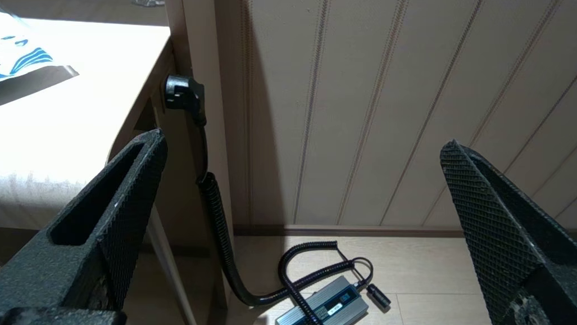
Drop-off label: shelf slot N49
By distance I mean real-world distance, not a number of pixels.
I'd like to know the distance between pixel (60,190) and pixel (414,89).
659 mm
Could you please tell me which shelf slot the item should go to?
The item should go to shelf slot N49.
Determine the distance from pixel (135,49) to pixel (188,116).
106 mm
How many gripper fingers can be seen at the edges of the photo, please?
Two gripper fingers.
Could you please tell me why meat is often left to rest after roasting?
Resting lets the juices settle back through the meat, so less is lost when it is carved.
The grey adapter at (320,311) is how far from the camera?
1001 mm
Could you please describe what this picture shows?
Two dark gripper fingers frame a view of a pale panelled wall, a white surface on the left, and a black coiled cable running down to a grey device on the light floor.
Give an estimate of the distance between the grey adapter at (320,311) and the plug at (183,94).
809 mm
